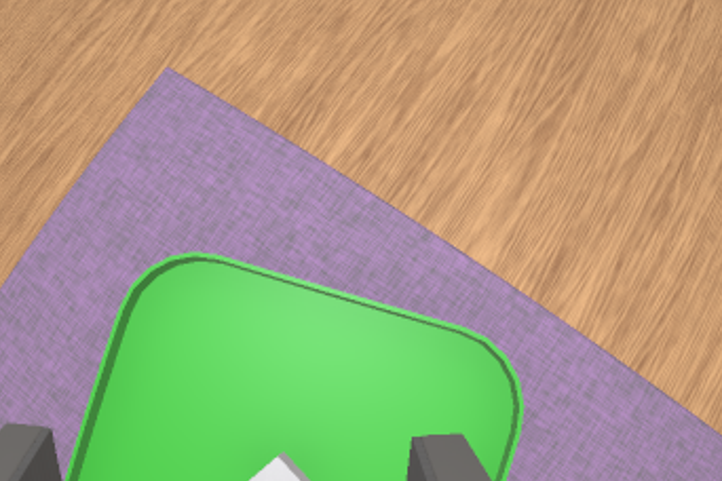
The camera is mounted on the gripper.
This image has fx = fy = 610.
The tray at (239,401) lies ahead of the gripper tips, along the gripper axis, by 242 millimeters.
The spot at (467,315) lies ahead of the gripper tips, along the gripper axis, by 253 millimeters.
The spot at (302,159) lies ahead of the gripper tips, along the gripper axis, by 318 millimeters.
